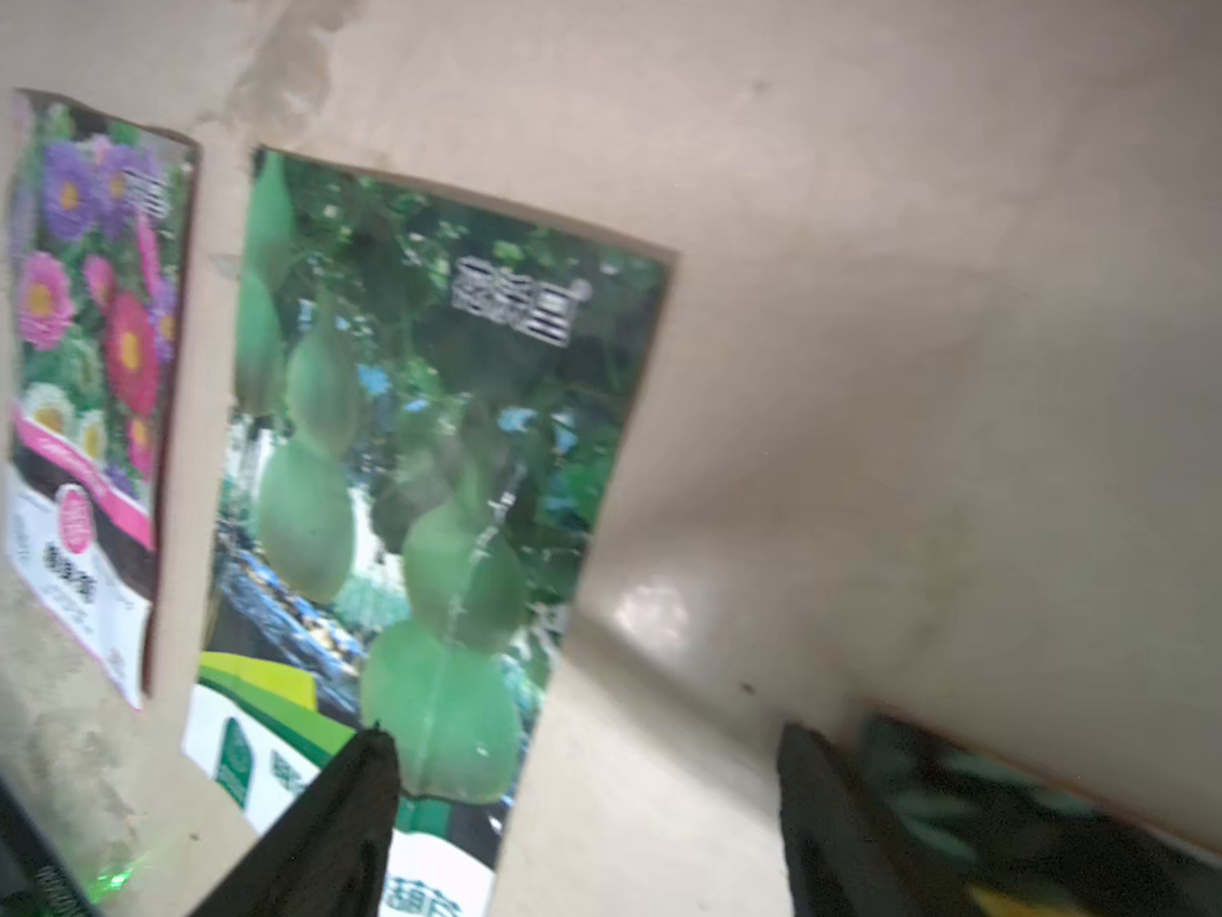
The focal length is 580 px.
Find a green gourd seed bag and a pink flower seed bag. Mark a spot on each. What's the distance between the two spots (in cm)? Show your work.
Green gourd seed bag: at (412, 462), depth ≈ 13.3 cm
Pink flower seed bag: at (96, 373), depth ≈ 19.5 cm
Difference in the image plane ≈ 12.7 cm
Depth difference = 19.5 − 13.3 = 6.2 cm
Distance = √(difference in the image plane² + depth difference²) = √(12.7² + 6.2²) = 14.1 cm
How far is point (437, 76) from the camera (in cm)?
11.9
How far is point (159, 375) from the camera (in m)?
0.175
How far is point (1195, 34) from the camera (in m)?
0.069
